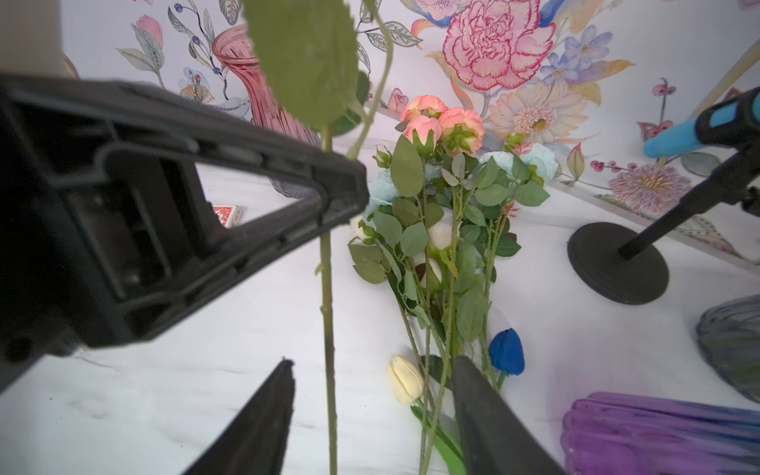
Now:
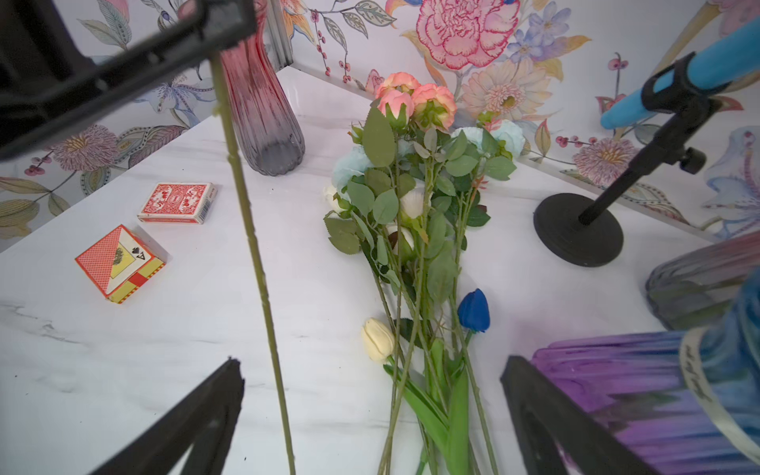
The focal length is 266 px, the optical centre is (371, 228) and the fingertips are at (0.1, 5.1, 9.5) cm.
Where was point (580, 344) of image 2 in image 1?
[630, 403]
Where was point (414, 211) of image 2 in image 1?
[442, 242]
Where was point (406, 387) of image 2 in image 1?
[436, 435]
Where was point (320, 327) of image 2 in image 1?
[344, 361]
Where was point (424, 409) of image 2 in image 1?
[455, 460]
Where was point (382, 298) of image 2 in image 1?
[408, 332]
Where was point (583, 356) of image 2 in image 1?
[634, 420]
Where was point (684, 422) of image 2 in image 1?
out of view
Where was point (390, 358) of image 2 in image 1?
[419, 401]
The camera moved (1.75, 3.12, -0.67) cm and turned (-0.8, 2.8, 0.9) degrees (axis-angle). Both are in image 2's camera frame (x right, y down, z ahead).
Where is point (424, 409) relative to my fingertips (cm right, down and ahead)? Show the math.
Same point in image 1: (455, 460)
Lens distortion: small, but non-square pixels can throw off triangulation
Depth by eye ≈ 25.4 cm
Right of the camera ≈ 5.2 cm
Down from the camera ≈ 16.3 cm
Offset = (right, down, depth) - fingertips = (5.2, 16.3, 25.4) - (0.1, 5.1, 9.5) = (5.1, 11.2, 15.9) cm
Between the fingers? no
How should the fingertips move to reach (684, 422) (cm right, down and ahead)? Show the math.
Same point in image 1: out of view, so can't triangulate
Depth by eye ≈ 15.2 cm
Right of the camera ≈ 17.9 cm
Down from the camera ≈ 10.4 cm
Offset = (right, down, depth) - fingertips = (17.9, 10.4, 15.2) - (0.1, 5.1, 9.5) = (17.8, 5.3, 5.7) cm
Between the fingers? no
